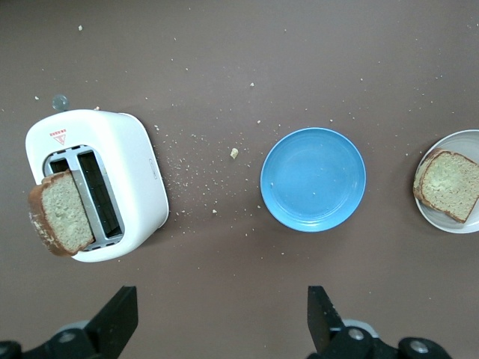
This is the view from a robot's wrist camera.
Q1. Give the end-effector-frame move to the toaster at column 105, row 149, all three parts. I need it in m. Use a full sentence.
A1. I can touch the toaster at column 105, row 149 with my fingertips by moving 0.180 meters to the left, 0.088 meters up and 0.246 meters forward.

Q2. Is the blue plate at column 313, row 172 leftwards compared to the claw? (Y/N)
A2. N

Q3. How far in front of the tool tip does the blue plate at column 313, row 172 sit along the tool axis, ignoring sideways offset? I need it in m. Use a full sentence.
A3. The blue plate at column 313, row 172 lies ahead of the gripper tips, along the gripper axis, by 0.398 meters.

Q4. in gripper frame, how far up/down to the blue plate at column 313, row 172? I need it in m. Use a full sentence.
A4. The gripper's vertical error to the blue plate at column 313, row 172, expressed in its own frame, is 0.048 meters up.

